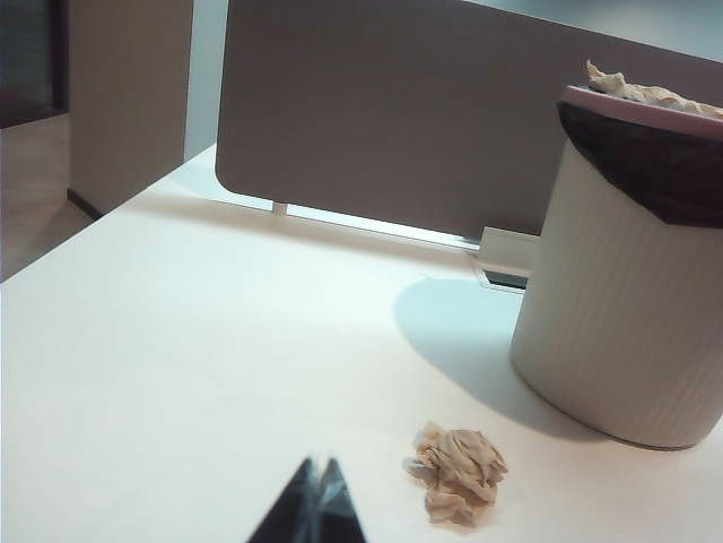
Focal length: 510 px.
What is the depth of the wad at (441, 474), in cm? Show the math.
Real span ≈ 6.1 cm
Endpoints: (408, 469), (498, 484)
Span in pixels = √((498 - 408)² + (484 - 469)²) = 91 px
Distance = focal length × real span / span in pixels = 510 × 6.1 / 91 = 34.2 cm
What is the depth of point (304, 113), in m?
0.735
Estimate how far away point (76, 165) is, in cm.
264.2
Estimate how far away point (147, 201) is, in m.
0.745
